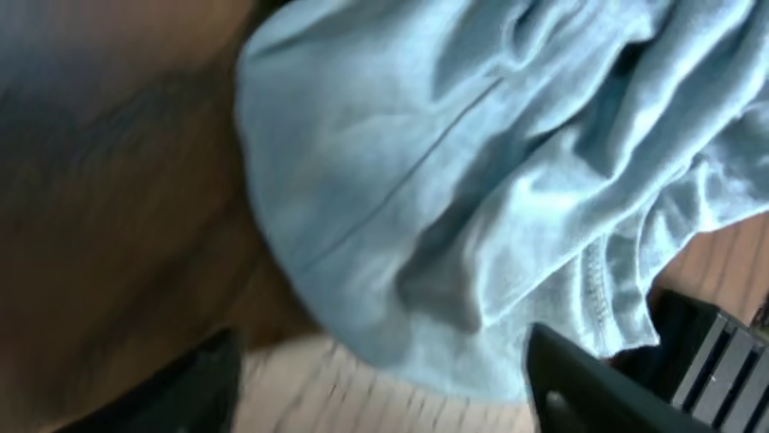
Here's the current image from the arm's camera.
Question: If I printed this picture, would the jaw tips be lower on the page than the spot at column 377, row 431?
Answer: No

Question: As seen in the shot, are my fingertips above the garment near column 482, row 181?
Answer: No

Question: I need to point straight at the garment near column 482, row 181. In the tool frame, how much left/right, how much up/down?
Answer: Right 3 cm; up 3 cm

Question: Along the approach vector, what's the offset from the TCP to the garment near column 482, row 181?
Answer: 4 cm

